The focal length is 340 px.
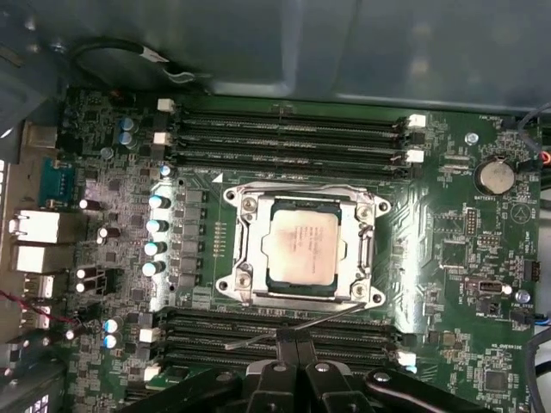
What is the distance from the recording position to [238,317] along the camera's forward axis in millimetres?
205

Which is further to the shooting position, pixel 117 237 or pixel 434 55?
pixel 117 237

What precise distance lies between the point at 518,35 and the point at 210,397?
0.173m

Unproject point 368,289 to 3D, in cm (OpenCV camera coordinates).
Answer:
(5.6, 4.7, 20.3)

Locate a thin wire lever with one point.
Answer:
[332,317]

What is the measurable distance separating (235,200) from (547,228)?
0.673 ft

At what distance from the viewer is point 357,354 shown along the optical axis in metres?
0.202

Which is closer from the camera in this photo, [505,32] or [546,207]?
[505,32]

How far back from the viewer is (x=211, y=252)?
212mm

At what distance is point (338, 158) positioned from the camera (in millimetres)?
210

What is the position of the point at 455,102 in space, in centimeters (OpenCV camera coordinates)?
(10.9, -6.5, 20.4)

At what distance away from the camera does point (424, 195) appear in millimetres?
210

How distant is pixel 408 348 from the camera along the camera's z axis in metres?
0.191

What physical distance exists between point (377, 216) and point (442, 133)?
0.218ft

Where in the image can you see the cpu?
(301, 248)

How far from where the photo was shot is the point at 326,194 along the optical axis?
0.685 ft

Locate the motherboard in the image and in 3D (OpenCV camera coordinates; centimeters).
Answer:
[456, 259], at (11.2, 3.0, 20.8)

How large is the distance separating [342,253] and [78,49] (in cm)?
17.3

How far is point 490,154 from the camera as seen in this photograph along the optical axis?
21.0 centimetres

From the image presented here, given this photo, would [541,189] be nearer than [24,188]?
No
